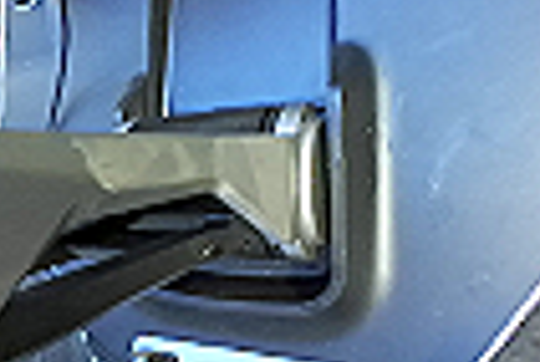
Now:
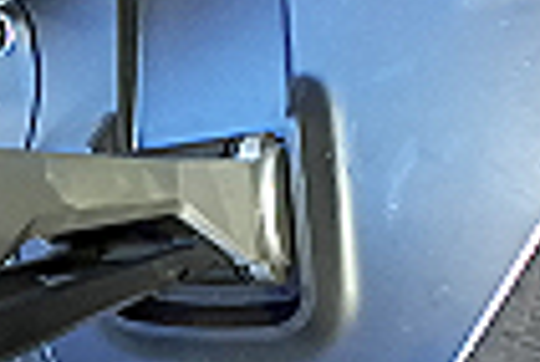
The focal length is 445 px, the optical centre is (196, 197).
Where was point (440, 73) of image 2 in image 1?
[501, 46]
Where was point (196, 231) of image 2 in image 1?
[232, 211]
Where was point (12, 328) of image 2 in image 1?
[55, 316]
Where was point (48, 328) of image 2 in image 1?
[87, 314]
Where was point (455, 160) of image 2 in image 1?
[509, 142]
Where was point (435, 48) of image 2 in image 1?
[498, 18]
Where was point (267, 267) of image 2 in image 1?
[299, 244]
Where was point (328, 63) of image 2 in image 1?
[375, 31]
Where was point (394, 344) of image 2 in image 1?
[425, 327]
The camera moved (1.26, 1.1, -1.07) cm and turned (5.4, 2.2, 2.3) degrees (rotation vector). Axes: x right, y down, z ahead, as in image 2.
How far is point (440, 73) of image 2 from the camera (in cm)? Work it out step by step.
Match in image 1: (501, 46)
Lens distortion: small
Without the rotation = (501, 46) rotated by (-5.4, -2.2, -2.3) degrees = (464, 83)
Disparity in x = 464 - 440 = 24 px
Pixels from centre = 464 - 196 = 268 px
Depth = (focal length * move right - pixels from centre * move ahead) / disparity = (445 * 1.26 - 268 * (-1.07)) / 24 = (560.7 - (-286.76)) / 24 = 847.46 / 24 = 35.3 cm
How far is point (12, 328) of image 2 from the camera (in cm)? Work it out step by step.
Match in image 1: (55, 316)
Lens distortion: small
Without the rotation = (55, 316) rotated by (-5.4, -2.2, -2.3) degrees = (37, 370)
Disparity in y = 370 - 328 = 42 px
Pixels from centre = 370 - 197 = 173 px
Depth = (focal length * move down - pixels from centre * move ahead) / disparity = (445 * 1.1 - 173 * (-1.07)) / 42 = (489.5 - (-185.11)) / 42 = 674.61 / 42 = 16.1 cm
